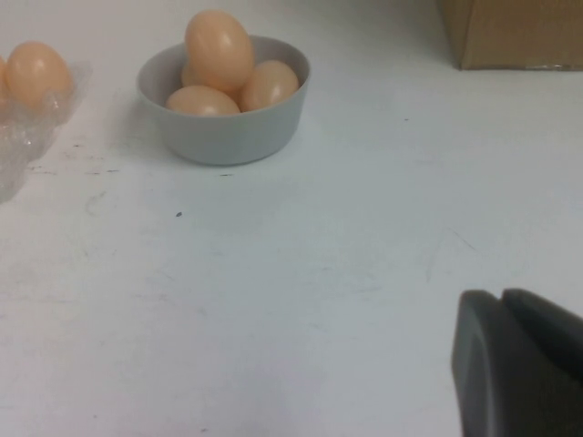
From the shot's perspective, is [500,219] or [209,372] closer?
[209,372]

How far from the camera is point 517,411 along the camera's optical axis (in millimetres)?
69

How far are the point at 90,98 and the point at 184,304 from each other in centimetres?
24.8

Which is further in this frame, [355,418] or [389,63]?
[389,63]

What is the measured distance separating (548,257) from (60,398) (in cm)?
25.8

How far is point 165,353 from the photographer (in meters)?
0.267

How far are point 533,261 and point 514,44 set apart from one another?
22.7 centimetres

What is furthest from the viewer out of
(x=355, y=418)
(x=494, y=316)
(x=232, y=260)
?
(x=232, y=260)

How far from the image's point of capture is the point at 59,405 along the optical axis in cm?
24.9

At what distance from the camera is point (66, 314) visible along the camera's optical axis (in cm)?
28.8

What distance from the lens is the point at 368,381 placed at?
0.251 m

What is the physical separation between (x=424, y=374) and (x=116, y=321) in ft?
0.505

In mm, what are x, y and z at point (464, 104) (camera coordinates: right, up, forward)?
(138, 93, 426)

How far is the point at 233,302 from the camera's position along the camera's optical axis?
0.289 m

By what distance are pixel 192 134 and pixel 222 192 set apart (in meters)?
0.042

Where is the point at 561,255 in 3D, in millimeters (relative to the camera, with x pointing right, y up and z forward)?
(151, -17, 303)

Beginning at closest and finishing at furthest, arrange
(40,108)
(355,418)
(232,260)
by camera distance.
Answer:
(355,418), (232,260), (40,108)

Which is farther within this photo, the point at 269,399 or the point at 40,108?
the point at 40,108

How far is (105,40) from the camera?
1.784 ft

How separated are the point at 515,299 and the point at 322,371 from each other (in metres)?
0.158

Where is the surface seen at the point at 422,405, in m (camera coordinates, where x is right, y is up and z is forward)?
(0.060, -0.079, 0.240)

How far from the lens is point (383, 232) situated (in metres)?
0.323

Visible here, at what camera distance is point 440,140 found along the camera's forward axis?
391mm
